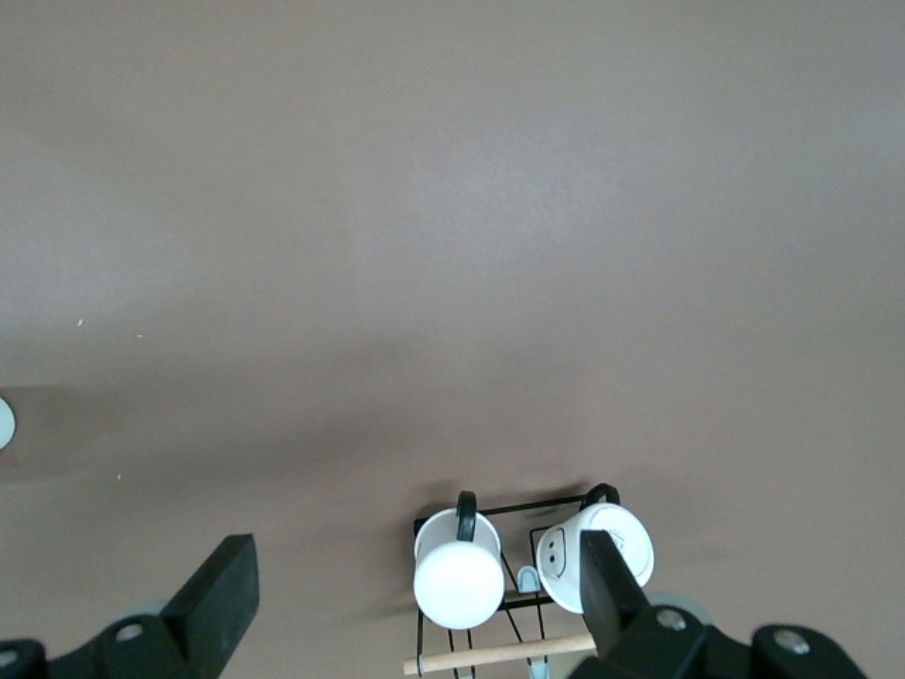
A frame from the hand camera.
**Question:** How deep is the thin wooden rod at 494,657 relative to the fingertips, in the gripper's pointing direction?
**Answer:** 31.8 centimeters

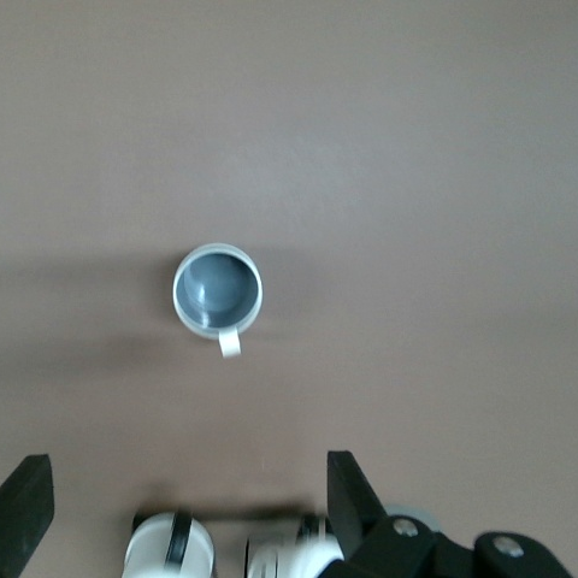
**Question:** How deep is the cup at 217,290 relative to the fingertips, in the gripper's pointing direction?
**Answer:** 34.4 centimeters

